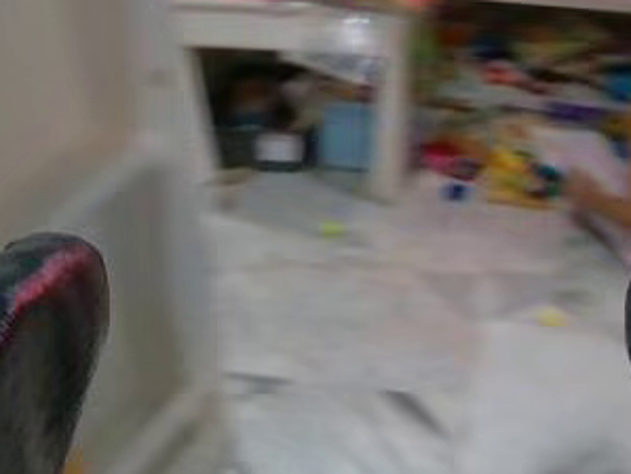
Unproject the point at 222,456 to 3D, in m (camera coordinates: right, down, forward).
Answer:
(-0.088, 0.207, 0.818)

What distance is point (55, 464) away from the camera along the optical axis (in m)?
0.088

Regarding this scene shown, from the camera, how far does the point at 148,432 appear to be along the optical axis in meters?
0.741

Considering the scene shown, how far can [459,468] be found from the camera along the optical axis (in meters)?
1.146

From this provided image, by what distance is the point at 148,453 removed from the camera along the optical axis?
729 mm

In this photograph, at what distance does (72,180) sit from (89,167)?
0.017 metres

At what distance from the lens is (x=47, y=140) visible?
0.604 m

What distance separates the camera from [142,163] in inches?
24.61

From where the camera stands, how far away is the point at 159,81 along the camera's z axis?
603mm

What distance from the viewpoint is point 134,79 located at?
603mm

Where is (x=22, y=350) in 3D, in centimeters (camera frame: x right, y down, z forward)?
(-2.5, 1.0, 7.5)

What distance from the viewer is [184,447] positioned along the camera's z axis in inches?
30.82

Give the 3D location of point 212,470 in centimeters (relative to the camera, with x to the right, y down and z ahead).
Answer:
(-9.7, 21.8, 80.6)
